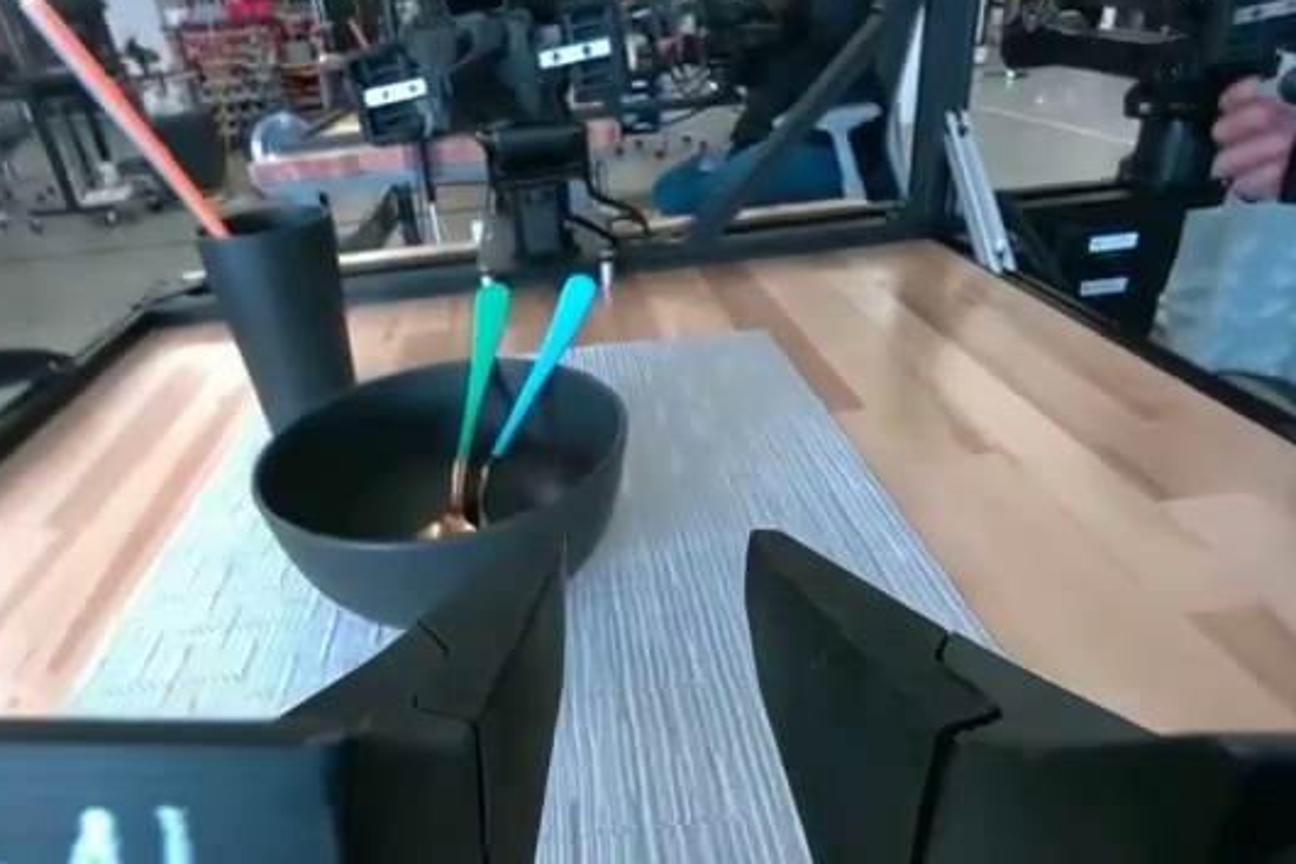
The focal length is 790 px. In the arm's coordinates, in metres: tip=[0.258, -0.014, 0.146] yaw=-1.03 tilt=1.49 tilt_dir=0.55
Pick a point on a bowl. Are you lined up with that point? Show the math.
Bowl: pixel (433, 484)
Spot straight below the gripper: below the image
Gap right in the image: about -0.106 m
Gap up in the image: about 0.254 m
Image right, in the arm's axes = (cos(yaw), sin(yaw)) = (cos(-1.03), sin(-1.03)) = (0.515, -0.857)
Image up, in the arm's axes = (-sin(yaw), cos(yaw)) = (0.857, 0.515)
Move = gap right * image right + gap up * image up = -0.106 * (0.515, -0.857) + 0.254 * (0.857, 0.515) = (0.163, 0.222) m
Target = tip + move = (0.258, -0.014) + (0.163, 0.222) = (0.421, 0.208) m
Length of the move = sqrt(0.163^2 + 0.222^2) = 0.275 m
Lined up (within 0.02 m)? 0.275 >= 0.02, so no
